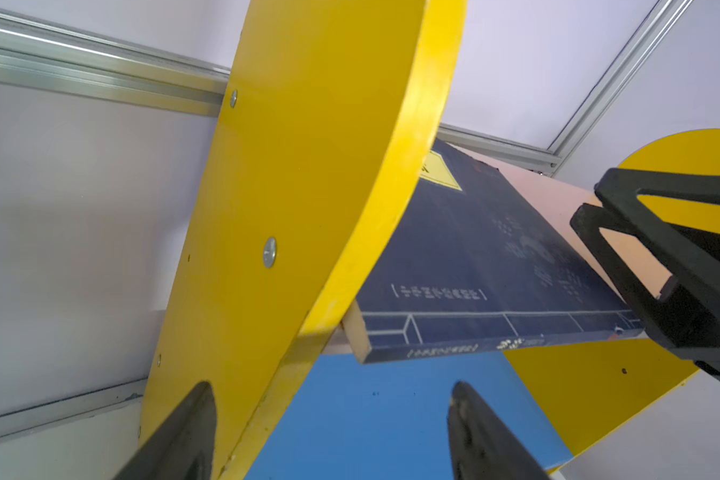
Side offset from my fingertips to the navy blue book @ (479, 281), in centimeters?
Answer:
6.1cm right
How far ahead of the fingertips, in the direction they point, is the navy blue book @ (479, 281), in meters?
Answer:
0.057m
